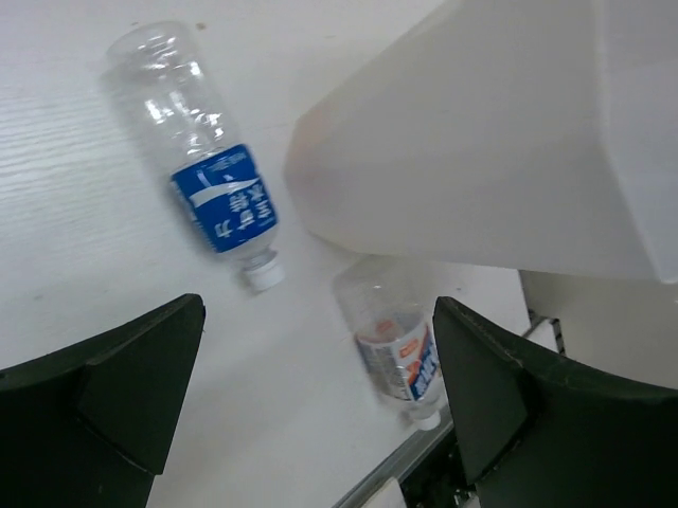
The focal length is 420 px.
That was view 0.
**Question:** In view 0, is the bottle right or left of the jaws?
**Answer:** left

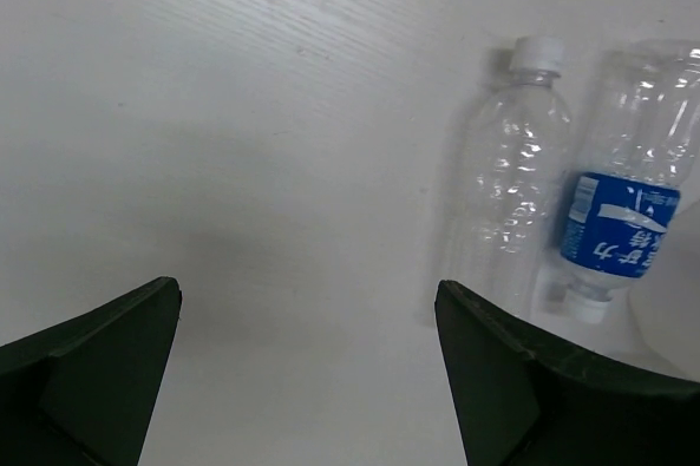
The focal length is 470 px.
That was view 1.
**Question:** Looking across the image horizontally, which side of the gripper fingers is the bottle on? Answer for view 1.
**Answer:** right

